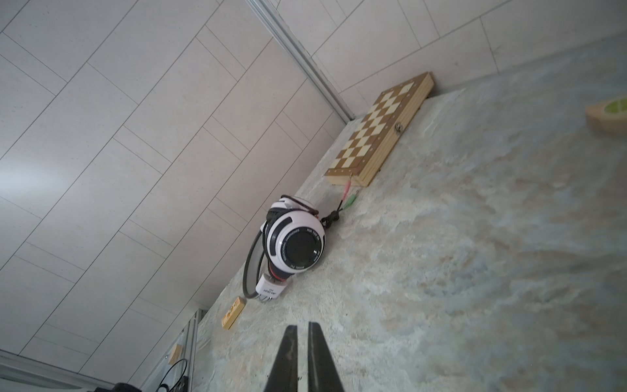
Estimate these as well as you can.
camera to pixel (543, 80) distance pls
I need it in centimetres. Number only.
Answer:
26.1
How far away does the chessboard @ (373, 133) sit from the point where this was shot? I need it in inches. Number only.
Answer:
17.0
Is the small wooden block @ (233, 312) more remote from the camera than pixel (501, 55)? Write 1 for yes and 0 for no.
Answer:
1
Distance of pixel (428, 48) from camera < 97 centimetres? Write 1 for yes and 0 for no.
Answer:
1
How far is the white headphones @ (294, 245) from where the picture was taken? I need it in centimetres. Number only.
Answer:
33.5
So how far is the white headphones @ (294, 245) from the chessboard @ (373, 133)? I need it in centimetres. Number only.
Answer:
26.2
